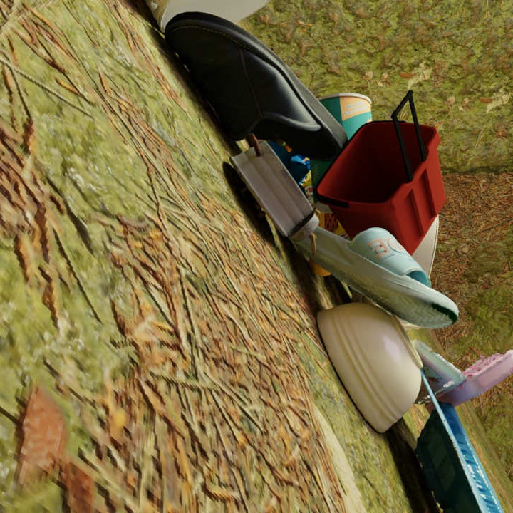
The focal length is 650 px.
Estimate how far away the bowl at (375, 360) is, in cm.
72.7
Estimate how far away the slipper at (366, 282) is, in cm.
75.6
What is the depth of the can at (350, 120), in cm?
92.5
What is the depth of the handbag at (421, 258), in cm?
97.5
